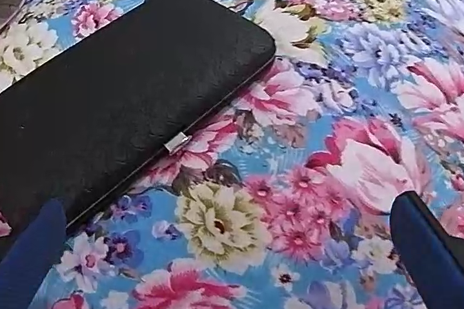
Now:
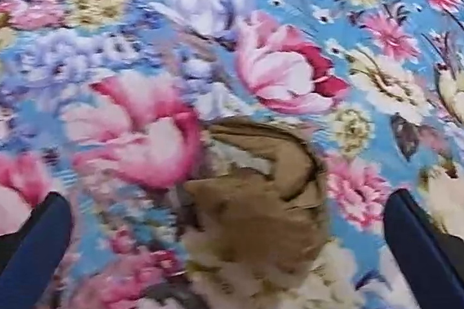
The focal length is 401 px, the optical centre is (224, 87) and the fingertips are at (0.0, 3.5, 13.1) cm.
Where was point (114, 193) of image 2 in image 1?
[448, 147]
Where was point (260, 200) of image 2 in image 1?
out of view
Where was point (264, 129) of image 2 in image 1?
out of view
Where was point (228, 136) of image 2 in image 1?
out of view
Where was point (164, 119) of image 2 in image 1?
out of view
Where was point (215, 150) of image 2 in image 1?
out of view
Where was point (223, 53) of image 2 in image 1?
out of view
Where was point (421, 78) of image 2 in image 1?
out of view
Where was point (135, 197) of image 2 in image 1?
[462, 149]
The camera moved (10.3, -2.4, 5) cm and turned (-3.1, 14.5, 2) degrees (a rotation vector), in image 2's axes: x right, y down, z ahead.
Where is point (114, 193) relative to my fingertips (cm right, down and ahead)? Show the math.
In image 1: (448, 147)
Lens distortion: too large to triangulate
Depth by eye ≈ 14.1 cm
Right of the camera ≈ -4.1 cm
Down from the camera ≈ 4.0 cm
From the fingertips = (right, down, depth) − fingertips = (-4.1, 4.0, 14.1) − (0.0, 3.5, 13.1) = (-4.1, 0.5, 1.0) cm
Between the fingers? maybe
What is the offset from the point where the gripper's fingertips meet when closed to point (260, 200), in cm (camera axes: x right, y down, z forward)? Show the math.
In image 1: out of view, so can't triangulate
Depth by eye ≈ 11.1 cm
Right of the camera = (x − centre x) × depth ÷ focal length = (260 − 224) × 11.1 ÷ 401 = 1.0 cm
Down from the camera = (y − centre y) × depth ÷ focal length = (200 − 87) × 11.1 ÷ 401 = 3.1 cm
From the fingertips = (right, down, depth) − fingertips = (1.0, 3.1, 11.1) − (0.0, 3.5, 13.1) = (1.0, -0.4, -2.0) cm
Between the fingers? yes
